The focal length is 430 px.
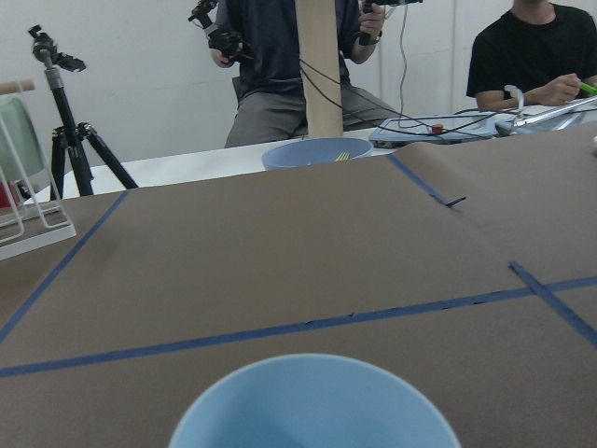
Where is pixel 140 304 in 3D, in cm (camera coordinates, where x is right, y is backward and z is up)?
(-14.0, -38.3, -6.9)

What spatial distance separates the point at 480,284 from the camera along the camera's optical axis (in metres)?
0.35

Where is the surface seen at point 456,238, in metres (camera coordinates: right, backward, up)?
(0.155, -0.427, -0.012)

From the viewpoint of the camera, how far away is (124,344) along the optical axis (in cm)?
33.3

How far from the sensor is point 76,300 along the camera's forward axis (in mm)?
405

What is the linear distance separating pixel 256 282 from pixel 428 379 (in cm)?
18.2

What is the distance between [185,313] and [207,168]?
723 millimetres

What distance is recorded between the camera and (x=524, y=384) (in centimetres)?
25.1

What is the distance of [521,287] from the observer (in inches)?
13.37

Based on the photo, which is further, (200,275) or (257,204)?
(257,204)

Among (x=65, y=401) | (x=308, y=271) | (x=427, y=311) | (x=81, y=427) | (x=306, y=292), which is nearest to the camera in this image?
(x=81, y=427)

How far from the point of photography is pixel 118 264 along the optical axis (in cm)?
46.5

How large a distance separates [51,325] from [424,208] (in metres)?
0.40

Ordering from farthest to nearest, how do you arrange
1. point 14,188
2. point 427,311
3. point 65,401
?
point 14,188 → point 427,311 → point 65,401

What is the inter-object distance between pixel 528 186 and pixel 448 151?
196 millimetres

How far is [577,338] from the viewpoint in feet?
0.92

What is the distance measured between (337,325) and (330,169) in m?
0.41

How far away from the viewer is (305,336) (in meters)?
0.32

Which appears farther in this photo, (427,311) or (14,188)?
(14,188)

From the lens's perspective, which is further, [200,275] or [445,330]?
[200,275]

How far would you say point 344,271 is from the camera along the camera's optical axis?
15.58 inches

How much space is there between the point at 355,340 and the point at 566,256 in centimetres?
21.0

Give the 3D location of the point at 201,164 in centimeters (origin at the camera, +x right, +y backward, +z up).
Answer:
(-24.1, -107.7, 15.3)
